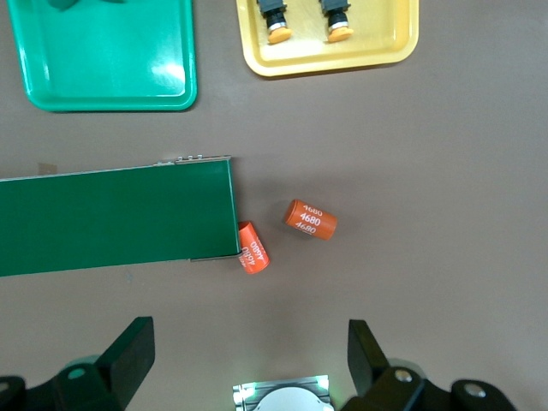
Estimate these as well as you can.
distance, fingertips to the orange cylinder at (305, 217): 38.9 centimetres
